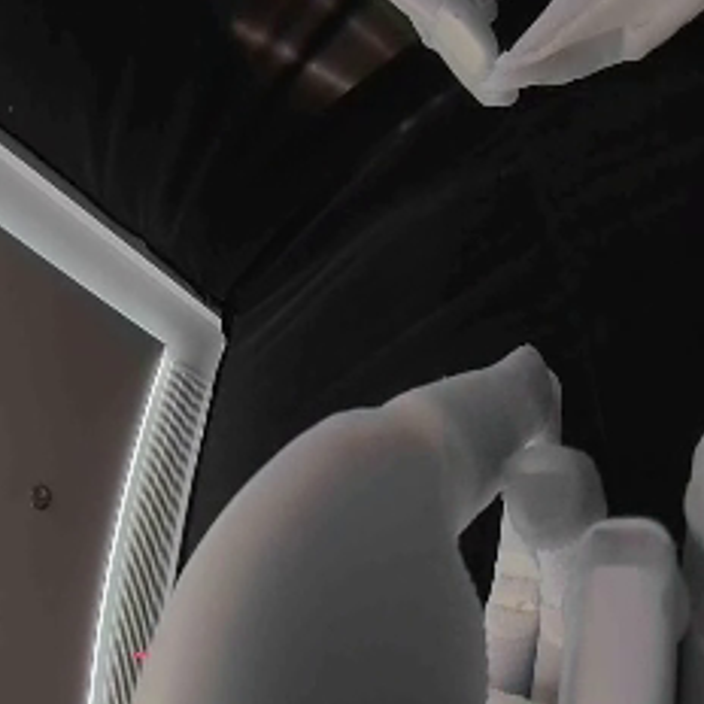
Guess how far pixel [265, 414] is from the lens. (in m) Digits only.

1.17

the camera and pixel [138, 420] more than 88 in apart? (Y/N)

N

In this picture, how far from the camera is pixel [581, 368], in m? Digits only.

0.51

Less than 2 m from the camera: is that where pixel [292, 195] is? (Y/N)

Y

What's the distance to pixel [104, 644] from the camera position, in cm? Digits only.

104

